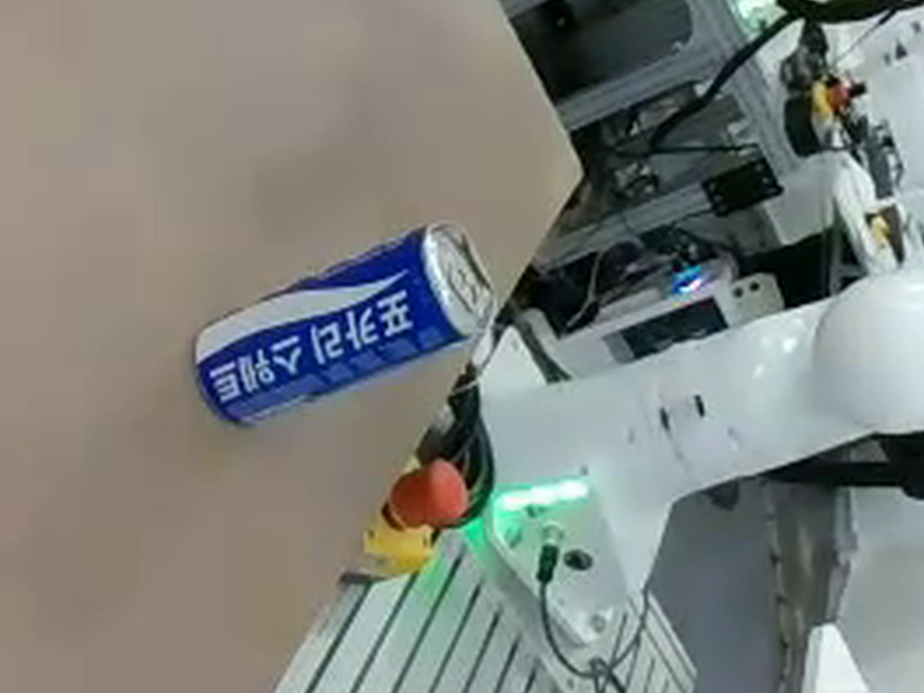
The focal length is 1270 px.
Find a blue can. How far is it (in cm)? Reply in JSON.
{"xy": [411, 299], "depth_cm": 52.5}
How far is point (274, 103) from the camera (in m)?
0.762
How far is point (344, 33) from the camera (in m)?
0.876
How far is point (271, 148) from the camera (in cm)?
74.1
